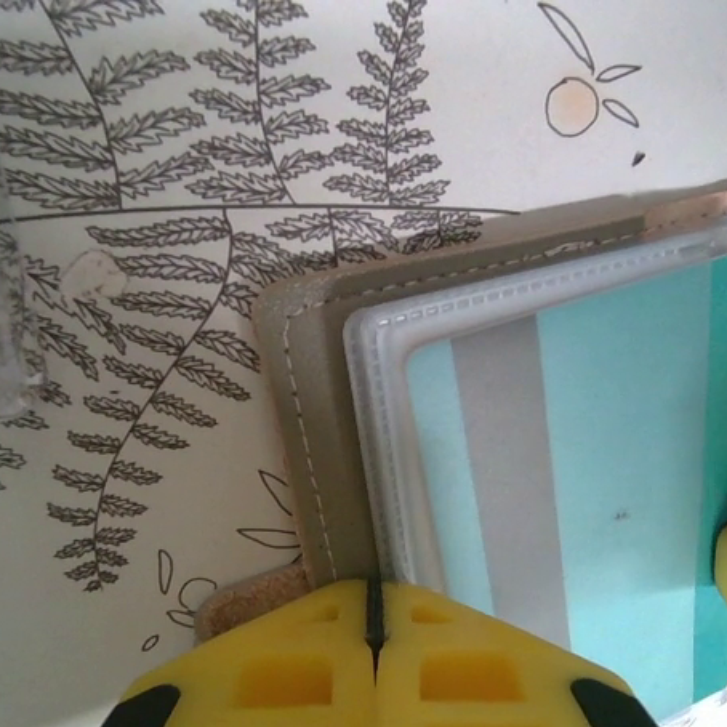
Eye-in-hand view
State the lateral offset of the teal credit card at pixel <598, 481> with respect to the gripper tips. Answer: 34 mm right.
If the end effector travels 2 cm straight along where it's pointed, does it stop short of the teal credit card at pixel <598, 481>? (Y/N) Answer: N.
